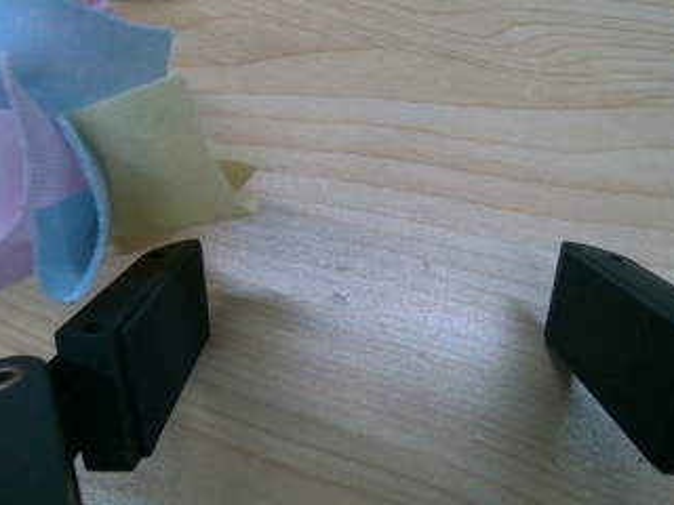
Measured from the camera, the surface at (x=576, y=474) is 88 mm away.
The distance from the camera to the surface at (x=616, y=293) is 71 mm.
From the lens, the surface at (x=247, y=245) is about 113 mm away.
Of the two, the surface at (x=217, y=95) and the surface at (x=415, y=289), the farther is the surface at (x=217, y=95).
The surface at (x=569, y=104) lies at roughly 134 mm from the camera.
